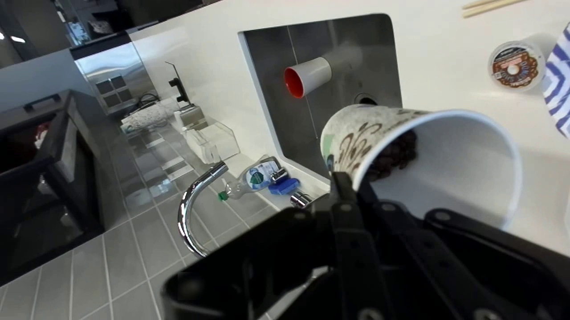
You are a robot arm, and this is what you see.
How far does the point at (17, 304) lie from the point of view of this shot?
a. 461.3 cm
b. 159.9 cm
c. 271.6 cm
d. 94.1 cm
d
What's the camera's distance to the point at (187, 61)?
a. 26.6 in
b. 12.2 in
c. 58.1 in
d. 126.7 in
c
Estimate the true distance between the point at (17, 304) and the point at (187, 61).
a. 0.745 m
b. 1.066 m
b
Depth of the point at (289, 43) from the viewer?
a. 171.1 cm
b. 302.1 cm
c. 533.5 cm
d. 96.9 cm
d
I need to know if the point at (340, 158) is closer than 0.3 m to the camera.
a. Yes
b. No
a
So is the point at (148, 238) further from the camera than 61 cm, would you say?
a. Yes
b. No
a
